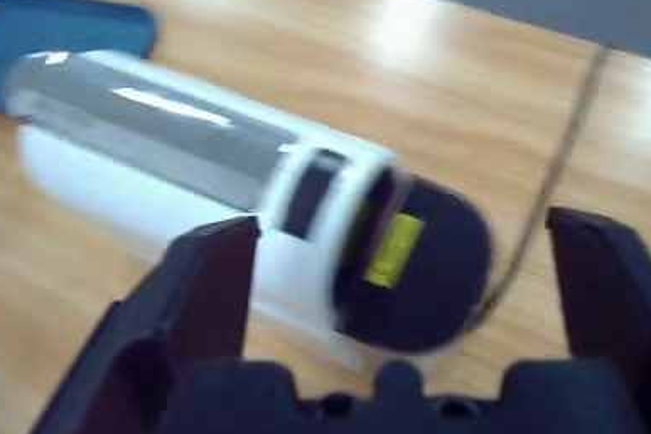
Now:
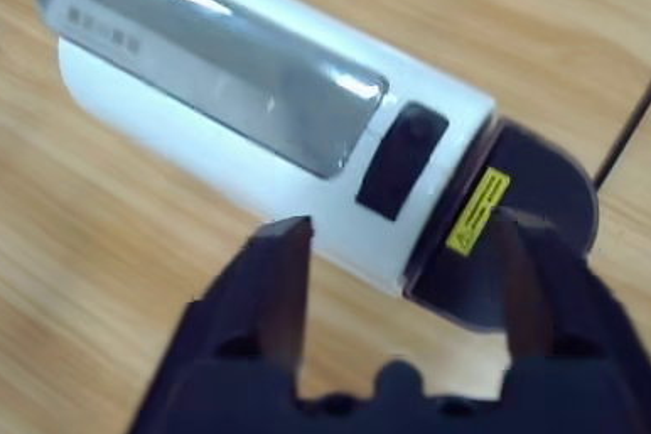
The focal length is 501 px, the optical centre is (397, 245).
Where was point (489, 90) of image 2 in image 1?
hidden
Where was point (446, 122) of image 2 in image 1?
[350, 161]
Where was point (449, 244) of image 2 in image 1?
[373, 278]
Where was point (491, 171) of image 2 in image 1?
[404, 216]
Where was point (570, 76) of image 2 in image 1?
[481, 168]
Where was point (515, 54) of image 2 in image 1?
[433, 155]
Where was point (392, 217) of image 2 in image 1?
[311, 240]
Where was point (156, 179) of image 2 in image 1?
[109, 284]
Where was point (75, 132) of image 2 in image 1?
[34, 248]
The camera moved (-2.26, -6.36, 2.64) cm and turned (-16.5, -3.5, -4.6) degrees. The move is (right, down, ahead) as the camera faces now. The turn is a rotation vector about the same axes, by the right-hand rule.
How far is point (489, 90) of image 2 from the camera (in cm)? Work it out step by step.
Same point in image 1: hidden, so can't triangulate
Depth by eye ≈ 43.2 cm
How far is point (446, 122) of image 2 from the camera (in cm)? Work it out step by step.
Same point in image 1: (350, 161)
Lens distortion: small
Corrected for the turn = (350, 161) rotated by (16.5, 3.5, 4.6) degrees = (392, -2)
Parallax in y = -2 − 122 = -124 px
Pixels from centre = -2 − 245 = -247 px
Depth = (focal length × move down − pixels from centre × move ahead) ÷ parallax = (501 × (-6.36) − (-247) × 2.64) ÷ (-124) = (-3186.36 − (-652.08)) ÷ (-124) = -2534.28 ÷ (-124) = 20.4 cm
